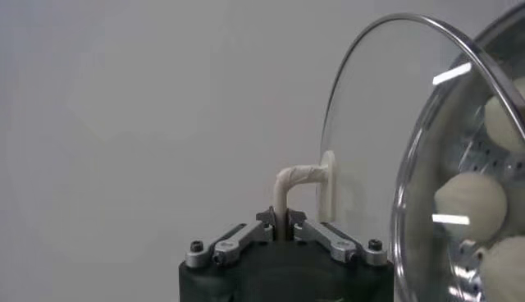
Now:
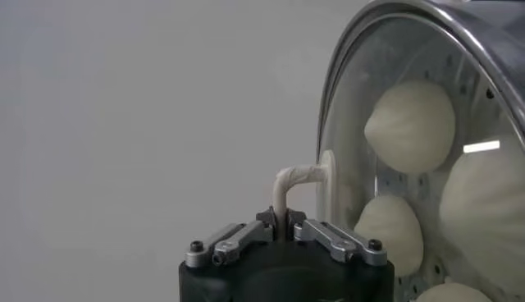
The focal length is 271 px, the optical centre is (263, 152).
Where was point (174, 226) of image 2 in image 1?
[252, 162]
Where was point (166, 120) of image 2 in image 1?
[271, 72]
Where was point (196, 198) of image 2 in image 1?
[277, 145]
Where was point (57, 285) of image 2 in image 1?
[151, 176]
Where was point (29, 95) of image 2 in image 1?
[170, 20]
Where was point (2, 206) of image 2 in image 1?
[129, 102]
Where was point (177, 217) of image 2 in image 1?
[257, 156]
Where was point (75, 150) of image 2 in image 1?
[192, 75]
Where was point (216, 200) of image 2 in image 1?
[293, 152]
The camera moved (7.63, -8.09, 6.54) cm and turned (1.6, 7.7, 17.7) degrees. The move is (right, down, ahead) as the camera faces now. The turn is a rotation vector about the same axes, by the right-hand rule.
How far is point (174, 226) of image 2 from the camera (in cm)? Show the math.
Match in image 1: (252, 162)
Lens distortion: small
Corrected for the turn = (252, 162) rotated by (-1.6, -7.7, -17.7) degrees = (220, 178)
Shift in y = 178 − 226 = -48 px
Pixels from centre = 178 − 152 = 26 px
Depth = (focal length × move down − pixels from centre × move ahead) ÷ shift = (271 × (-8.09) − 26 × 6.54) ÷ (-48) = (-2192.39 − 170.04) ÷ (-48) = -2362.43 ÷ (-48) = 49.2 cm
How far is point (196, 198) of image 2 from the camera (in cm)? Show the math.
Match in image 1: (277, 145)
Lens distortion: small
Corrected for the turn = (277, 145) rotated by (-1.6, -7.7, -17.7) degrees = (239, 154)
Shift in y = 154 − 198 = -44 px
Pixels from centre = 154 − 152 = 2 px
Depth = (focal length × move down − pixels from centre × move ahead) ÷ shift = (271 × (-8.09) − 2 × 6.54) ÷ (-44) = (-2192.39 − 13.08) ÷ (-44) = -2205.47 ÷ (-44) = 50.1 cm
